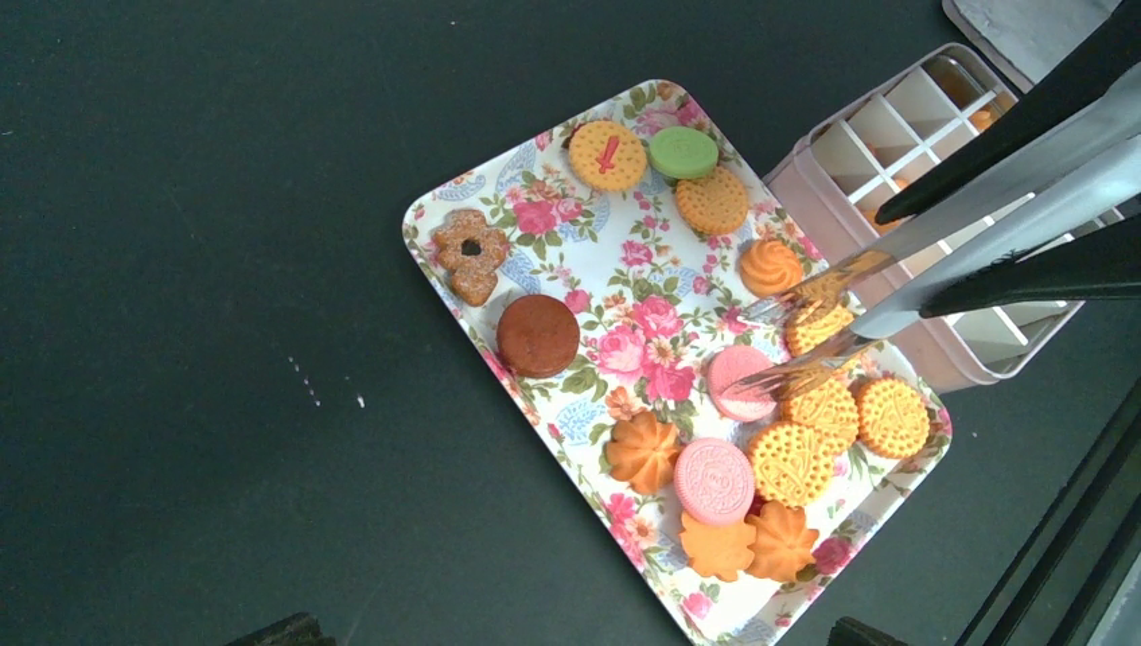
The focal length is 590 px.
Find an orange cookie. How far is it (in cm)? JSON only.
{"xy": [715, 545], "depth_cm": 29.7}
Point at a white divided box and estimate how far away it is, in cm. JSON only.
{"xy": [869, 151], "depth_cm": 35.7}
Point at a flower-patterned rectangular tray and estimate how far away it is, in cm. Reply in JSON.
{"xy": [607, 252], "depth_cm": 35.0}
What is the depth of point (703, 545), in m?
0.295
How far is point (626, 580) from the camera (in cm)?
29.8
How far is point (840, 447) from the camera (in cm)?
33.4
